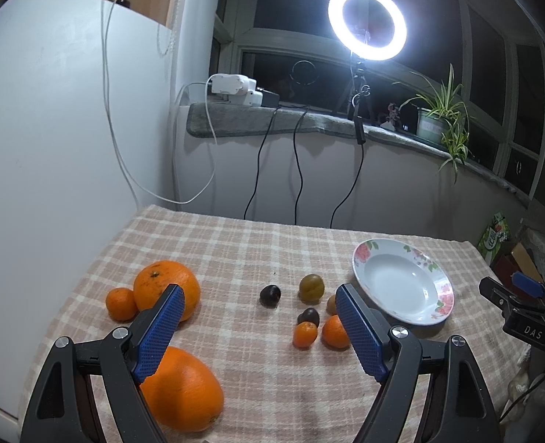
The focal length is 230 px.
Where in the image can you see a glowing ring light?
(367, 22)

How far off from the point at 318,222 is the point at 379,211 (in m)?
0.190

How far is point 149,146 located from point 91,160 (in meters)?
0.185

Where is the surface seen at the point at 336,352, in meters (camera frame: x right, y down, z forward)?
(0.070, 0.138, 0.204)

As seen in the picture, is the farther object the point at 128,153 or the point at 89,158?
the point at 128,153

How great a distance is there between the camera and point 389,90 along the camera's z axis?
1.042m

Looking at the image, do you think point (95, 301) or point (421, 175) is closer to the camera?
point (95, 301)

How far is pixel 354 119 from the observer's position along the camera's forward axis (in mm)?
490

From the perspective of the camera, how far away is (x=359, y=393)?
16.1cm

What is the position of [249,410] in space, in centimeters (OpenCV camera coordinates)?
(-1.7, 16.2, 14.3)

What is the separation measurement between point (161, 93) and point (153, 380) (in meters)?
0.516

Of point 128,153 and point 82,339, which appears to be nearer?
point 82,339

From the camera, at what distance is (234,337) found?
0.211m

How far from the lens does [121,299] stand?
0.629 ft

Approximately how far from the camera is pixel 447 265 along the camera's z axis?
36.1cm

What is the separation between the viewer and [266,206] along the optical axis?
609mm

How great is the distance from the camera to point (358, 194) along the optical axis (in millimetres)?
589

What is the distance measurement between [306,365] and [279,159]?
0.460 m
